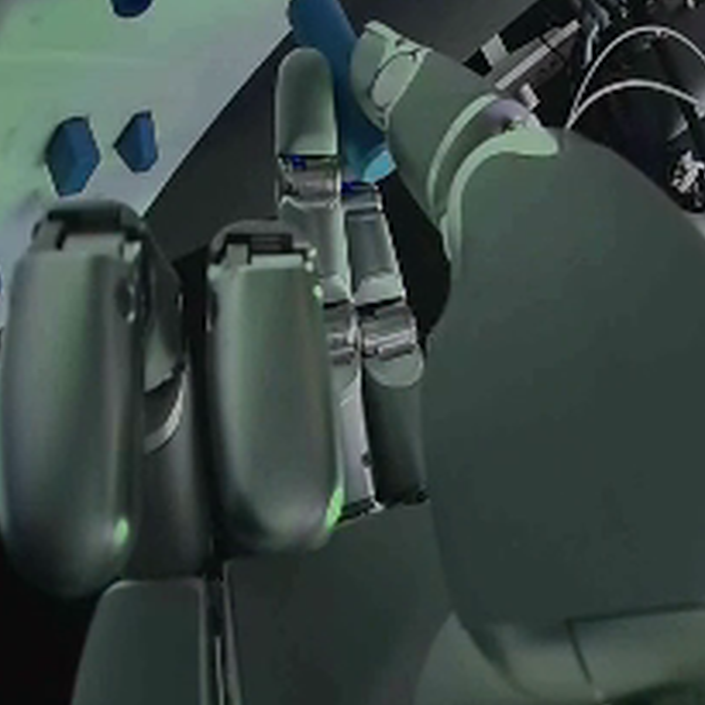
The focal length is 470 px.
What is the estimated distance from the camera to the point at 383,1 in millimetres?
282

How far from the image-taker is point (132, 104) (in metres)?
0.196

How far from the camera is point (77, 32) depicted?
134mm

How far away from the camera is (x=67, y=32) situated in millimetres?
131

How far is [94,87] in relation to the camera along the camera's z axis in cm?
16.7

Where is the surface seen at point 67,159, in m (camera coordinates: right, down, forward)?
(-0.123, -0.057, 0.171)

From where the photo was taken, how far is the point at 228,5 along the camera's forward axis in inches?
7.07

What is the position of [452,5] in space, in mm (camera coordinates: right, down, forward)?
(83, -252, 360)

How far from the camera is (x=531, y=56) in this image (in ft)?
4.635

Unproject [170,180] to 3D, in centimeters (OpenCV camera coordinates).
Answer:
(-13.4, -9.2, 31.3)

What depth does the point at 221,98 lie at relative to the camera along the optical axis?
0.260m

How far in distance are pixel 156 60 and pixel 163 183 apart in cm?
13.8

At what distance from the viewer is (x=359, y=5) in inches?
10.49
